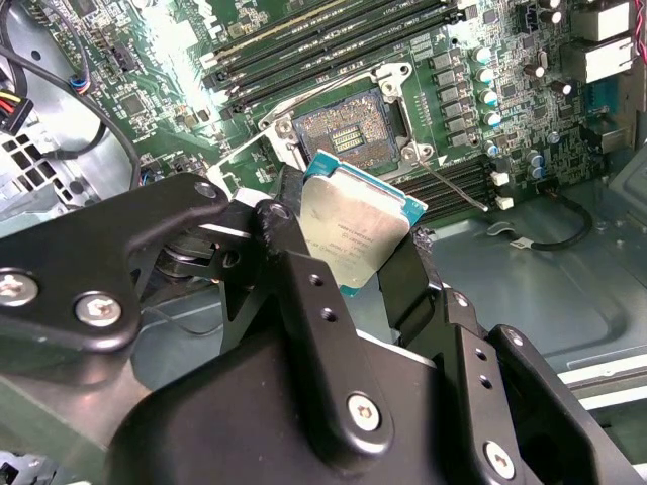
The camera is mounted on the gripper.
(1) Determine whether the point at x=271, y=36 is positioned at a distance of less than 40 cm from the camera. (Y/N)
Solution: Y.
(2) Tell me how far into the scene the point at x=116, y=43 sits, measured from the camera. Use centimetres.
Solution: About 23.8 cm.
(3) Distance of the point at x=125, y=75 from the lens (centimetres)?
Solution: About 24.8 cm.
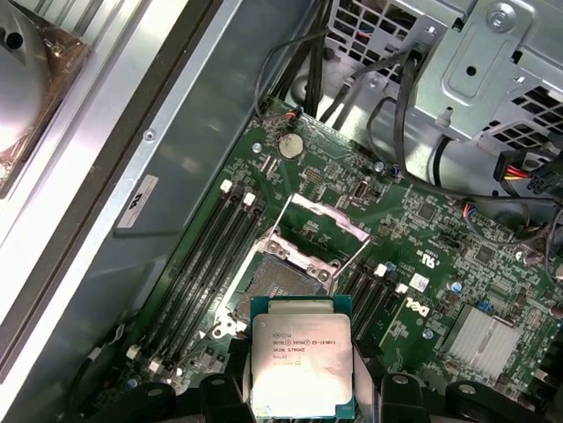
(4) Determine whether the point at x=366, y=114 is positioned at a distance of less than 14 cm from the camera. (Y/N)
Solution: N.
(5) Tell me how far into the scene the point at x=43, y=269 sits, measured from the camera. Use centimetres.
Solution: About 13.4 cm.
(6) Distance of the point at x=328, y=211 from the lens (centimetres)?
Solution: About 24.3 cm.
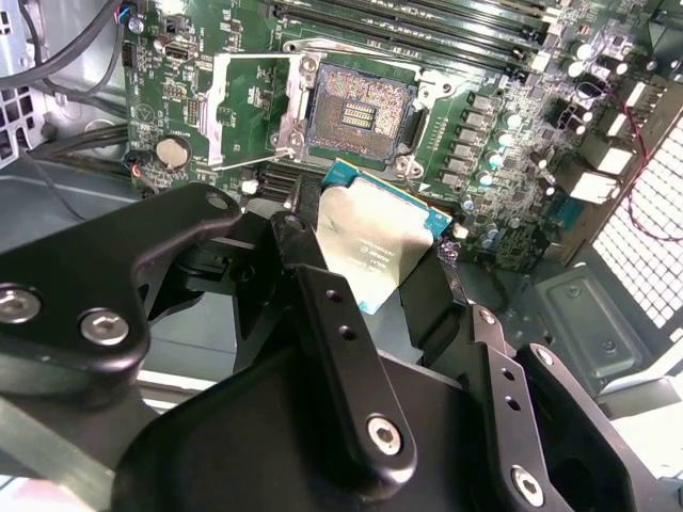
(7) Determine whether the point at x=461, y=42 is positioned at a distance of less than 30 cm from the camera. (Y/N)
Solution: Y.
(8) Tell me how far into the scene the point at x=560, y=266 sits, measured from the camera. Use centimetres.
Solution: About 28.9 cm.
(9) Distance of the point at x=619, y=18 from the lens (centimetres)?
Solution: About 22.8 cm.
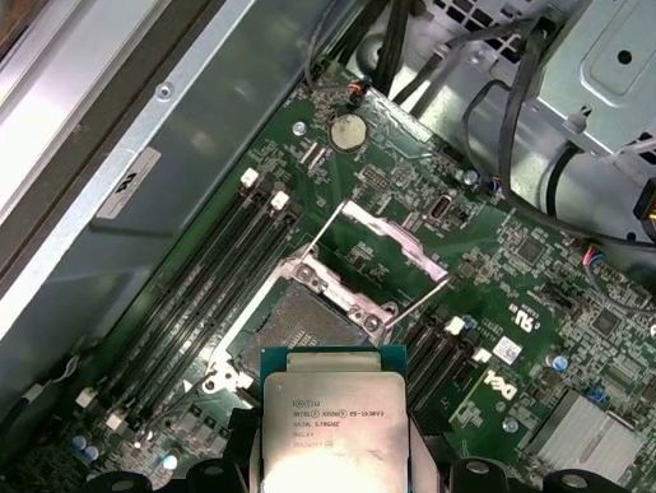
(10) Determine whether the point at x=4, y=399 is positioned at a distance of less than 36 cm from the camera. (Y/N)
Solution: Y.
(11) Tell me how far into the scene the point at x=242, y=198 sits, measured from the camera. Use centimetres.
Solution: About 28.2 cm.
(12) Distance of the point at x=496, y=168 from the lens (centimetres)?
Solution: About 30.0 cm.
